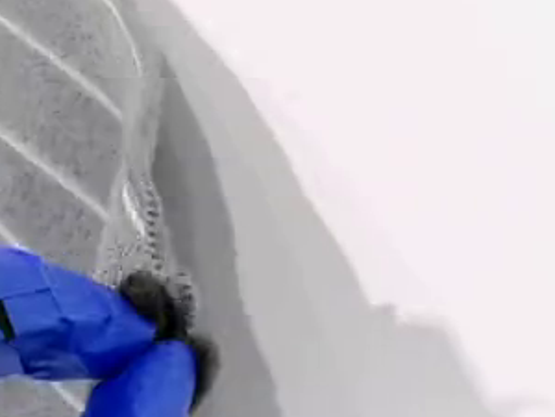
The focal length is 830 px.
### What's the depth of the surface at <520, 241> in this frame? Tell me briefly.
The surface at <520, 241> sits about 16.7 centimeters away.

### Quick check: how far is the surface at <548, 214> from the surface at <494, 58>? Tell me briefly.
About 3.2 centimeters, straight-line.

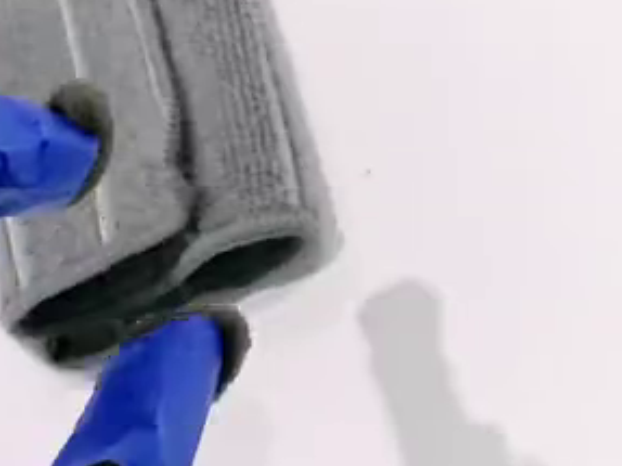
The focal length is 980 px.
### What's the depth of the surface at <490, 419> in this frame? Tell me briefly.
The surface at <490, 419> sits about 18.9 centimeters away.

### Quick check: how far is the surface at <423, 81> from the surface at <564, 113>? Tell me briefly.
About 3.1 centimeters, straight-line.

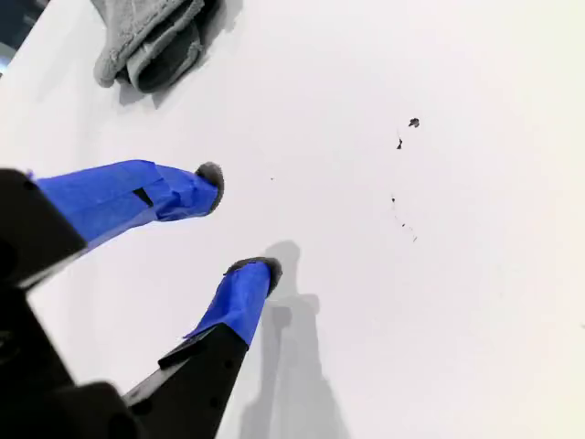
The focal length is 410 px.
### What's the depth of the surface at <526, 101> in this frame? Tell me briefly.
The surface at <526, 101> sits about 10.6 centimeters away.

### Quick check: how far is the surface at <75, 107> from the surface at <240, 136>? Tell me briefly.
About 20.9 centimeters, straight-line.

